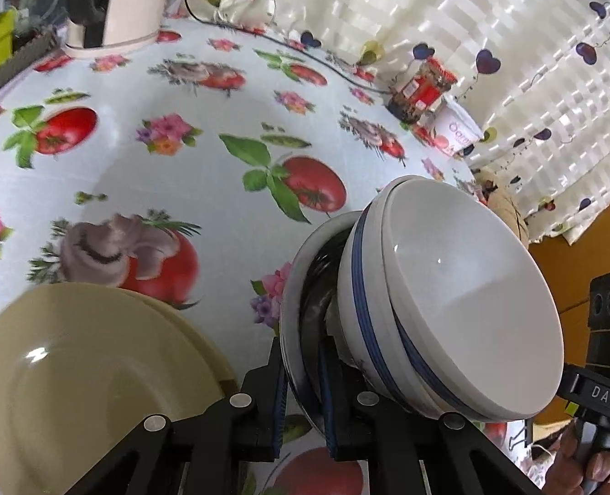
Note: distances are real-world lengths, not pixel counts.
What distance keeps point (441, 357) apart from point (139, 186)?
8.21 inches

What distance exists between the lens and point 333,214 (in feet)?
0.820

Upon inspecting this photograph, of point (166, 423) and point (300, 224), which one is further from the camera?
point (300, 224)

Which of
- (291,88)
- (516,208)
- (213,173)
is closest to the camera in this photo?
(213,173)

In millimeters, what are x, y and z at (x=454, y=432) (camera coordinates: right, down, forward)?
(41, 49, 56)

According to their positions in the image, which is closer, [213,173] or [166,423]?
[166,423]

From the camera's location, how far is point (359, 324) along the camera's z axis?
3.45 inches

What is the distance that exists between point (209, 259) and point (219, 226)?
2.7 centimetres

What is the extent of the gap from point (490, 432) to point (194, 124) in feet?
1.479

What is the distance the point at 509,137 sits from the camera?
1.804ft

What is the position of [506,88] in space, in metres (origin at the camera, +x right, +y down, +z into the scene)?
(0.426, -0.354, 0.411)

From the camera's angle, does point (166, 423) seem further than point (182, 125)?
No

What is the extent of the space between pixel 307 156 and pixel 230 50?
0.795ft

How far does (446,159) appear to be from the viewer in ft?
1.585

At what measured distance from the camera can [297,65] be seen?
15.44 inches

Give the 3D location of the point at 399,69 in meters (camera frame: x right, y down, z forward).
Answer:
(0.196, -0.378, 0.480)

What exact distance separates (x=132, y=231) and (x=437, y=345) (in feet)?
0.598

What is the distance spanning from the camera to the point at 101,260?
144 mm

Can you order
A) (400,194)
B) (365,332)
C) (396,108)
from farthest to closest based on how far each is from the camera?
1. (396,108)
2. (400,194)
3. (365,332)

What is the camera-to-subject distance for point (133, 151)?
18.8 centimetres

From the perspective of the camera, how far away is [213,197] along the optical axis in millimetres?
202

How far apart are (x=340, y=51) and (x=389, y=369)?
589 millimetres

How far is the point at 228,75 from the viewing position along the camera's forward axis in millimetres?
293
